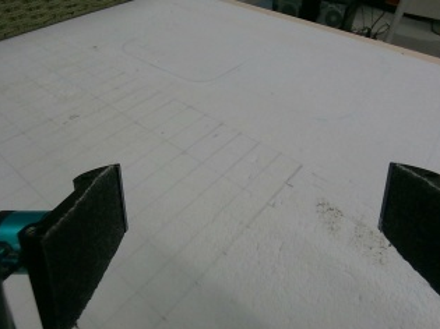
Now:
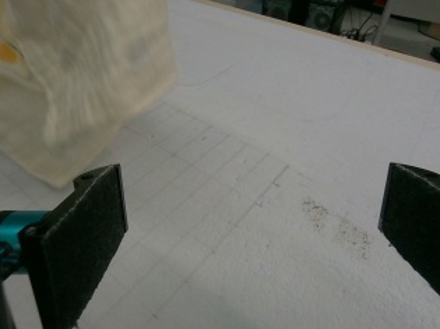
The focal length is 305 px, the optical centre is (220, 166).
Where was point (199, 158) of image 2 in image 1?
[209, 156]
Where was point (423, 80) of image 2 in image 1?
out of view
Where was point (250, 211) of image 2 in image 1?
[263, 211]
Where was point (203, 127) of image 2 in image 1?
[214, 124]
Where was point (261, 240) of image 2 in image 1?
[274, 242]
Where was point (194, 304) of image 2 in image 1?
[205, 307]
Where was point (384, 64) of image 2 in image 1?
[401, 63]
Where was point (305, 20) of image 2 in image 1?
[316, 17]
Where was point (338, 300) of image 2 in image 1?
[354, 307]
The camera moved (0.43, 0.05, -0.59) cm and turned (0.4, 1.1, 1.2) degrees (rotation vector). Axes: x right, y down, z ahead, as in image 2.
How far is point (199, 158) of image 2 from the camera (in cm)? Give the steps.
Match in image 1: (209, 156)
Lens distortion: small
With the camera's turn undone = (209, 156) rotated by (-0.4, -1.1, -1.2) degrees = (203, 158)
Disparity in x = 203 - 199 = 4 px, too small to triangulate
Depth by eye: about 24.2 cm
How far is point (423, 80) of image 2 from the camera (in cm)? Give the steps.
Match in image 1: out of view, so can't triangulate
Depth by eye: about 34.2 cm
